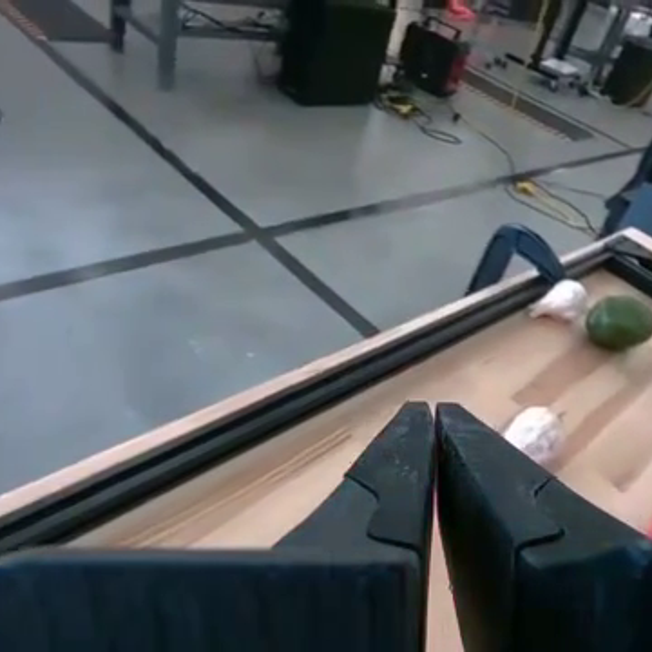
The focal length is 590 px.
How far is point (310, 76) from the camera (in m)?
3.467
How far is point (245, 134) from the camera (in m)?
2.977
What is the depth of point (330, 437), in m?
0.406
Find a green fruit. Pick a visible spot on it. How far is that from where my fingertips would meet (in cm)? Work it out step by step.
Where the fingertips would meet: pixel (438, 433), depth ≈ 11.0 cm
Green fruit: pixel (620, 317), depth ≈ 57.6 cm
Forward = object depth - fingertip depth = 57.6 - 11.0 = 46.6 cm
Right of the fingertips ≈ 22.2 cm
Down from the fingertips ≈ -3.2 cm
Distance = sqrt(forward^2 + right^2 + down^2) = sqrt(46.6^2 + 22.2^2 + (-3.2)^2) = 51.7 cm
